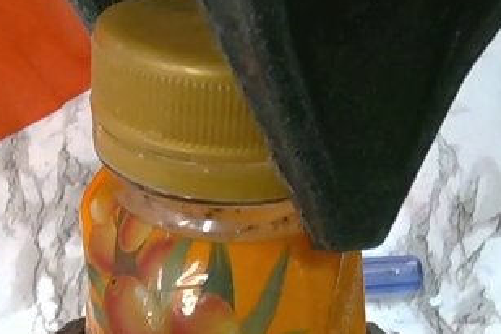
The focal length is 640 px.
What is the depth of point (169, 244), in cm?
9.2
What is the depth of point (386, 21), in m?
0.071
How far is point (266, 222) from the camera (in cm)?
9.0
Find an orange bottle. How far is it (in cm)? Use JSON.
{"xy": [224, 326], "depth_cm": 9.3}
